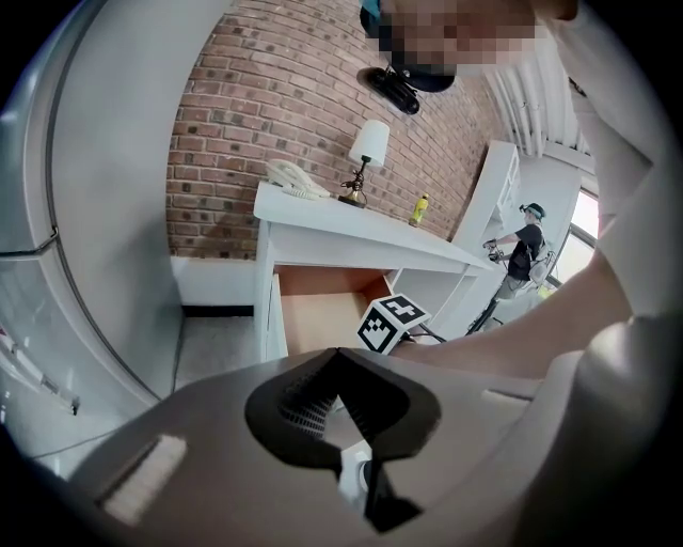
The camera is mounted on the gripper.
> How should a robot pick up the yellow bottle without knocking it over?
Grip it gently around its sides
> By what amount is the point at (203, 166) deeper than the point at (363, 332)? Roughly is fine. Tell me briefly.
Estimated 230 millimetres.
> Is the drawer at (320, 316) further away from the camera than the white desk at (353, 230)?
Yes
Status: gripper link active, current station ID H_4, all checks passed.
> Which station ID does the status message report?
H_4
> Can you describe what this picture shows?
A fisheye view over a black gripper shows a white desk with an open drawer against a brick wall, a telephone, a lamp and a yellow bottle on top, a person leaning in close, and another person in the background.
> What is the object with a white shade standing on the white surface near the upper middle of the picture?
A table lamp
> The point at (474, 295) and the lamp at (370, 150): which one is nearer to the camera? Tell me briefly.
The lamp at (370, 150) is closest.
